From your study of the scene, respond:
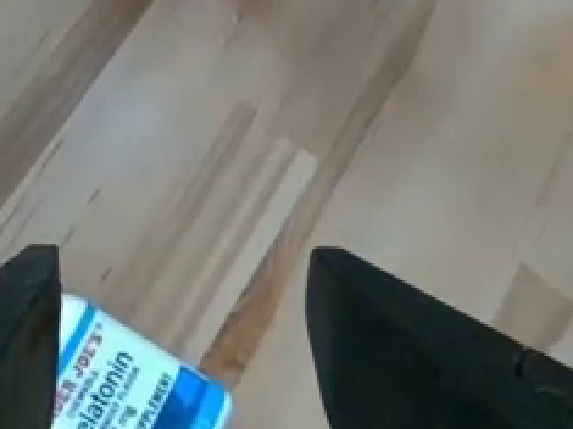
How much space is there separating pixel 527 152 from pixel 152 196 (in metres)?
0.166

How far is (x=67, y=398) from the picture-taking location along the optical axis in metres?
0.224

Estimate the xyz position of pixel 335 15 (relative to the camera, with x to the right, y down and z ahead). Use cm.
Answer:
(1.9, -8.0, 32.2)

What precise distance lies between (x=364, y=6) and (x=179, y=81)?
0.088 meters

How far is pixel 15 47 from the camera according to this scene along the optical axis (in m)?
0.264

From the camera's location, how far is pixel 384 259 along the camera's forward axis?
31.9 cm

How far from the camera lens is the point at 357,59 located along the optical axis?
0.325 metres

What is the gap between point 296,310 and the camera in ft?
0.985

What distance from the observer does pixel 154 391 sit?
0.769 feet

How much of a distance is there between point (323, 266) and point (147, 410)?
0.476 ft

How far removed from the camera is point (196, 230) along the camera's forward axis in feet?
0.940

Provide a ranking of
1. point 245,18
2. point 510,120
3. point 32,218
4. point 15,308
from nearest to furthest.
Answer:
point 15,308 → point 32,218 → point 245,18 → point 510,120

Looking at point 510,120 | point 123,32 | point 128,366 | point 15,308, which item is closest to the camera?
point 15,308

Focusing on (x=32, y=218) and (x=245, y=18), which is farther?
(x=245, y=18)

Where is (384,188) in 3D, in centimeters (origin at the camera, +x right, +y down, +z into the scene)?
(3.6, -1.1, 32.3)

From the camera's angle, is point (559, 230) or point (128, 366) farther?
point (559, 230)

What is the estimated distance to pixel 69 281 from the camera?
264mm

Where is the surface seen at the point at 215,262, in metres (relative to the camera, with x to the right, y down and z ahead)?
(-0.026, 0.017, 0.289)

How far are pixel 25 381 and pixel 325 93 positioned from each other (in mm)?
249

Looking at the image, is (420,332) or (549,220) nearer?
(420,332)

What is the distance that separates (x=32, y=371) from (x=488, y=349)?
4.5 cm

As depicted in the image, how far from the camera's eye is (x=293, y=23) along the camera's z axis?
1.029 feet

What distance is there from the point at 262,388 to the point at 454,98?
144mm
